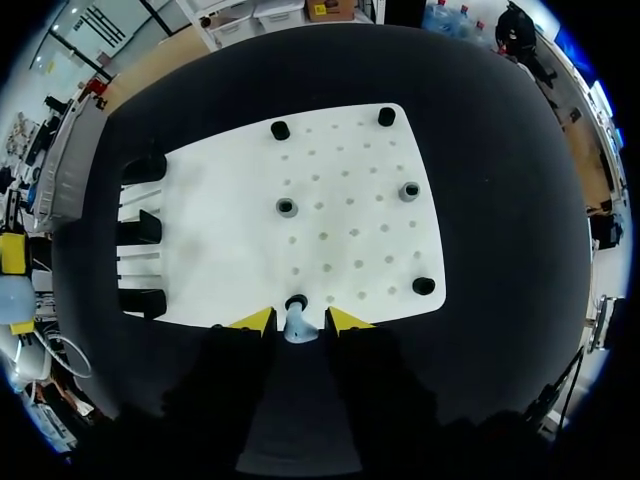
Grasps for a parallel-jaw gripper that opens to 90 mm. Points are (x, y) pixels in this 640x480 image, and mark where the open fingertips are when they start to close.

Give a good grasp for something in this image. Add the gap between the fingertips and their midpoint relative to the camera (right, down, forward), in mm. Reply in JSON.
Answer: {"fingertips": [[275, 324], [331, 299]], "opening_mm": 38, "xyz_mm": [-3, 47, 120]}

